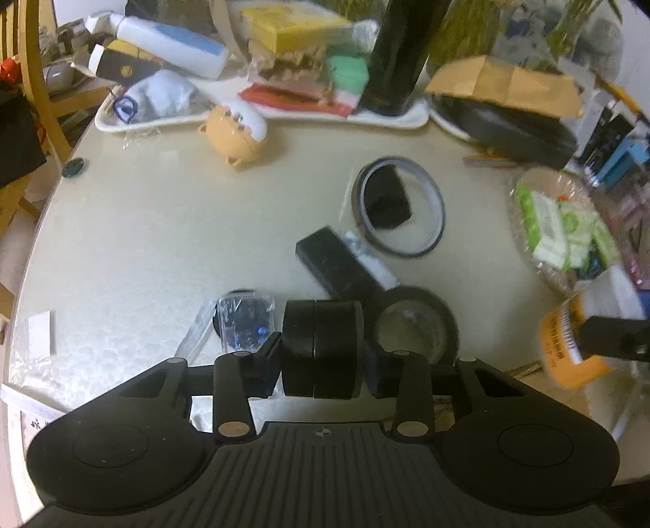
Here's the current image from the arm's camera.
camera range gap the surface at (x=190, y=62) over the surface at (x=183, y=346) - 10.4 cm
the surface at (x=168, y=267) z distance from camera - 21.1 cm
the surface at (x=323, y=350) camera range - 13.7 cm
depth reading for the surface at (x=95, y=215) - 21.9 cm
